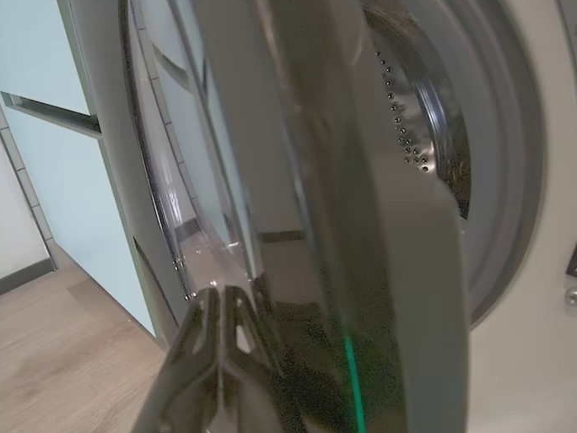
- How much distance lies between the washing machine at (571,417) and the spot at (535,430), point to point (centimeters)? Leave out the unit.
= 2.8
- Looking at this photo, is the washing machine at (571,417) or the spot at (524,38) farther from where the picture was taken?
= washing machine at (571,417)
- How far from the spot at (477,29) is the spot at (565,238) (centimeters)? Leave out the unit.
= 10.6
- From where this photo was taken, how far away is the spot at (565,238) (centimeters)? Leave out the unit.
= 21.6
- Distance from camera to the spot at (535,430) minus distance to the spot at (477,29): what is it (centimeters)? Leave out the unit.
= 5.0
- At what distance from the camera does the spot at (37,17) appear (centimeters)? Leave out the unit.
= 50.6
- Range to the spot at (513,268) (centimeters)? Leave out the unit.
= 24.0
- distance camera the spot at (22,284)
Report lengths in centimeters. Leave out the unit.
= 106.8
